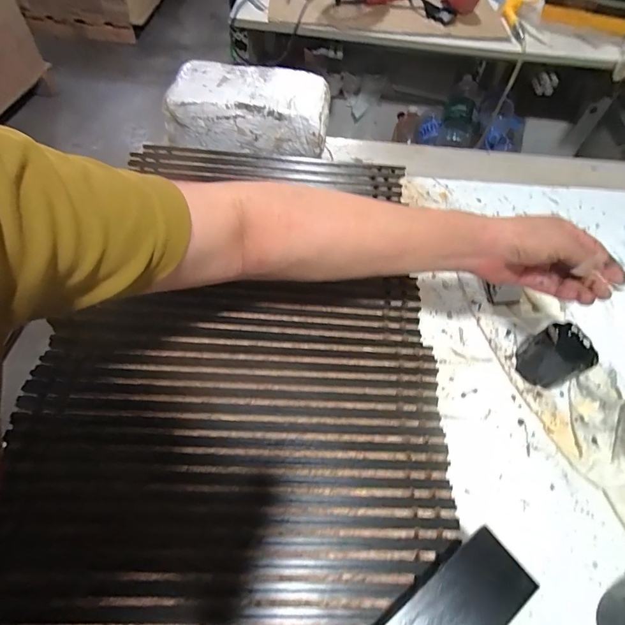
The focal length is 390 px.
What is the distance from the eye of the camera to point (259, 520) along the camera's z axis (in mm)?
314

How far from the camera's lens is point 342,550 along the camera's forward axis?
309 millimetres

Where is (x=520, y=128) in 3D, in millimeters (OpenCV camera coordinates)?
(727, -644, 1353)

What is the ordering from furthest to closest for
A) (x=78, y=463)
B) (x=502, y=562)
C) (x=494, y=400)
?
(x=494, y=400), (x=78, y=463), (x=502, y=562)

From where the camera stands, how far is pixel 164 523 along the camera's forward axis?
0.308 meters

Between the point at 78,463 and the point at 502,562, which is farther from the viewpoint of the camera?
the point at 78,463

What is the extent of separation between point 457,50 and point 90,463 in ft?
4.100

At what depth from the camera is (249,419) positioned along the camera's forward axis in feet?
1.173

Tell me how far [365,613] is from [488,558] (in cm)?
10.1

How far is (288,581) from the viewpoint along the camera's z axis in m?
0.294

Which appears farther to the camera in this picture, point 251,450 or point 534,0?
point 534,0

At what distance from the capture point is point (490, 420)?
0.425 meters

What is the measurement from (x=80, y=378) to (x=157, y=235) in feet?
0.687

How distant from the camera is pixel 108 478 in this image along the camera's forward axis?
1.047 ft

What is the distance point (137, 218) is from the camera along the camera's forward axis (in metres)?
0.228

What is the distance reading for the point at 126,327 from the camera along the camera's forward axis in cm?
39.8

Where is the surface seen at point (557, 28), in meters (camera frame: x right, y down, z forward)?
(0.732, -0.848, 1.153)

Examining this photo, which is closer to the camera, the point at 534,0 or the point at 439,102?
the point at 534,0

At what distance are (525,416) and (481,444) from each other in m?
0.065

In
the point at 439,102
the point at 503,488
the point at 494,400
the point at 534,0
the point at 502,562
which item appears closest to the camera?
the point at 502,562

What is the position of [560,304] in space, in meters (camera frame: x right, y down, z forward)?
(0.316, -0.010, 0.493)

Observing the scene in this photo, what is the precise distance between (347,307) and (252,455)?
0.183m

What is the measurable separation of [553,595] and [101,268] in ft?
1.482
